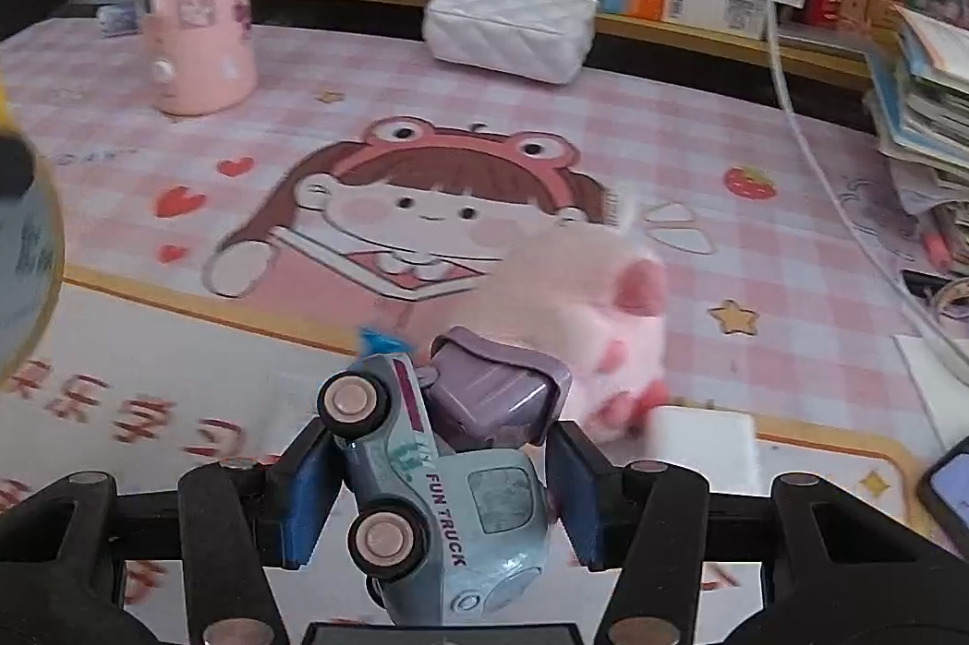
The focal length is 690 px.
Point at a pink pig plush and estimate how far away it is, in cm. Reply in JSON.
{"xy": [580, 293], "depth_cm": 22.9}
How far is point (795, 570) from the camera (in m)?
0.064
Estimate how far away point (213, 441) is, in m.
0.261
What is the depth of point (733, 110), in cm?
50.0
